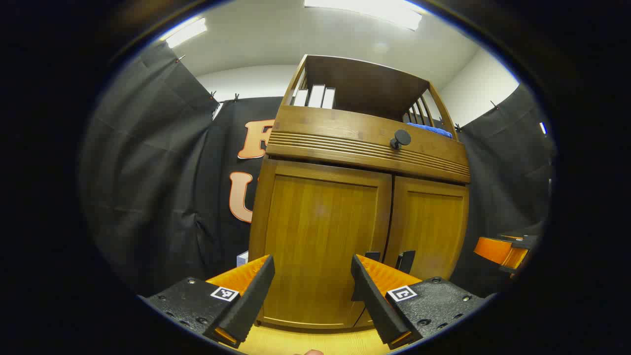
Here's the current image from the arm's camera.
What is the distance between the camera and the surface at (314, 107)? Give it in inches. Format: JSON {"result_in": 12.9}
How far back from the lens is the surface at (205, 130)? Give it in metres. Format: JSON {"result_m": 0.874}
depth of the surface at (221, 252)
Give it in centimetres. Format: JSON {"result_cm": 81.8}
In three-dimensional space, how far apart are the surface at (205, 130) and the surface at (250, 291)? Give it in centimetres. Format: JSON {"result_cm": 117.3}
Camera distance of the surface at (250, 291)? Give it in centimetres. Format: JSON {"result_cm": 7.3}
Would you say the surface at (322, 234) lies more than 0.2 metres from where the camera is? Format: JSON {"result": true}
